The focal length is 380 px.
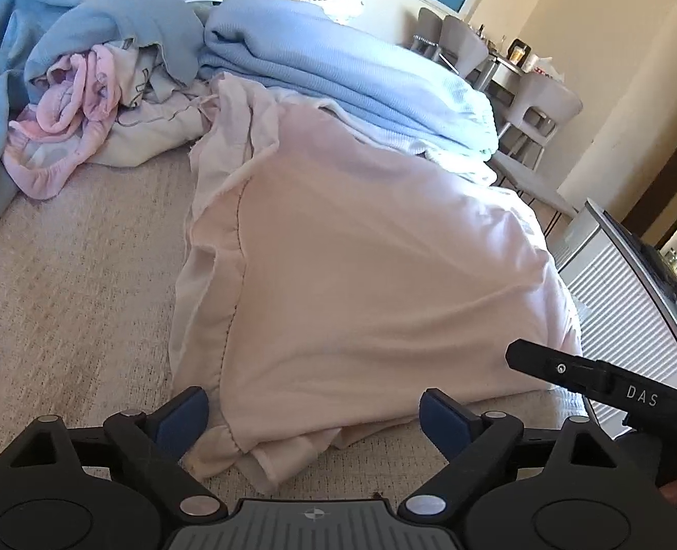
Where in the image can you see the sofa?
(66,294)

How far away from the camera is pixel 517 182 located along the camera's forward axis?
1.161 metres

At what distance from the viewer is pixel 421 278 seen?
0.233m

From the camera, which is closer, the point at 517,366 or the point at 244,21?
the point at 517,366

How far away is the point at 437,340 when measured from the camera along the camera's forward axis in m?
0.201

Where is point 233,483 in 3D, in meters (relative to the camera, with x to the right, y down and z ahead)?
(-0.039, 0.078, 0.125)

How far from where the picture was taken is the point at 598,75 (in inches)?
94.50

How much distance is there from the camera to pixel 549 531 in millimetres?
46

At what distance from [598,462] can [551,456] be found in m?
0.016

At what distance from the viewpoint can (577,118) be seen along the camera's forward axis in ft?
8.529

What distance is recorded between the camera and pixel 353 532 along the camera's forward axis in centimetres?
5.1

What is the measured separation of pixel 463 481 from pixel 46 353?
0.523 ft

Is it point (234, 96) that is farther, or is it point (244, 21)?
point (244, 21)

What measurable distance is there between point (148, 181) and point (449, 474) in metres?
0.227

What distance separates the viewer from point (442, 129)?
1.195 ft

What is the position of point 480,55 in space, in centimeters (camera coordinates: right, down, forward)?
(98.6, -151.1, 220.2)

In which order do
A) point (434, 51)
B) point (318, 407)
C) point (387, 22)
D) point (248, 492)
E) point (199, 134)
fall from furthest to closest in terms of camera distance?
1. point (387, 22)
2. point (434, 51)
3. point (199, 134)
4. point (318, 407)
5. point (248, 492)

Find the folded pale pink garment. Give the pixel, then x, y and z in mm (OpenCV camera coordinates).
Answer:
(375, 278), at (21, 2, 216)

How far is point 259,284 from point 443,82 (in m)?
0.376
